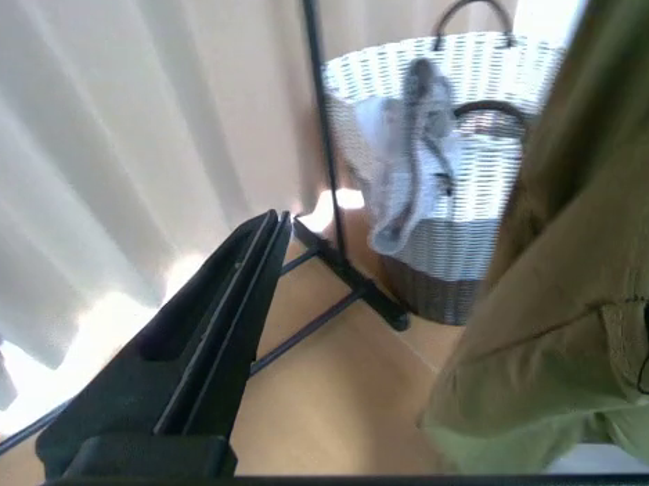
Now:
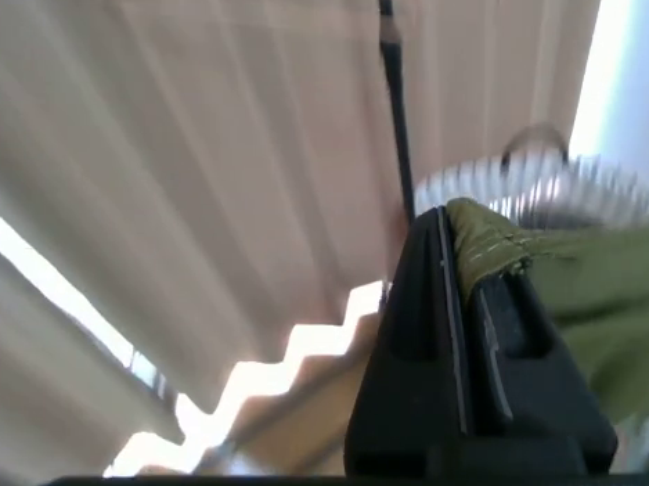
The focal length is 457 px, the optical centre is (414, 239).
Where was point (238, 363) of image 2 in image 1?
[96, 296]
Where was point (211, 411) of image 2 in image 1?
[55, 366]
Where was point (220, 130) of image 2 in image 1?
out of view
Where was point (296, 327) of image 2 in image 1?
[183, 260]
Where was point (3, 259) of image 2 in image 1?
out of view
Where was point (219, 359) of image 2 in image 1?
[65, 288]
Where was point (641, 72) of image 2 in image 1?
out of view
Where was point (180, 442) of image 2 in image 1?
[7, 404]
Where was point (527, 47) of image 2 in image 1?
out of view
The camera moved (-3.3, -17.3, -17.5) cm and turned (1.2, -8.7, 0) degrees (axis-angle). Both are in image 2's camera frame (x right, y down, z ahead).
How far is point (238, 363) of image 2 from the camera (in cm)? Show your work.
Same point in image 1: (96, 296)
Lens distortion: small
Corrected for the turn = (96, 296) rotated by (-1.2, 8.7, 0) degrees = (189, 300)
Shift in y = 300 − 363 = -63 px
Pixels from centre = 300 − 239 = 61 px
Depth = (focal length × move down − pixels from centre × move ahead) ÷ shift = (457 × (-17.3) − 61 × (-17.5)) ÷ (-63) = (-7906.1 − (-1067.5)) ÷ (-63) = -6838.6 ÷ (-63) = 108.5 cm
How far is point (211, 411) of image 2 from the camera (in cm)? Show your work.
Same point in image 1: (55, 366)
Lens distortion: small
Corrected for the turn = (55, 366) rotated by (-1.2, 8.7, 0) degrees = (154, 363)
Shift in x = 154 − 211 = -57 px
Pixels from centre = 154 − 414 = -260 px
Depth = (focal length × move right − pixels from centre × move ahead) ÷ shift = (457 × (-3.3) − (-260) × (-17.5)) ÷ (-57) = (-1508.1 − 4550) ÷ (-57) = -6058.1 ÷ (-57) = 106.3 cm
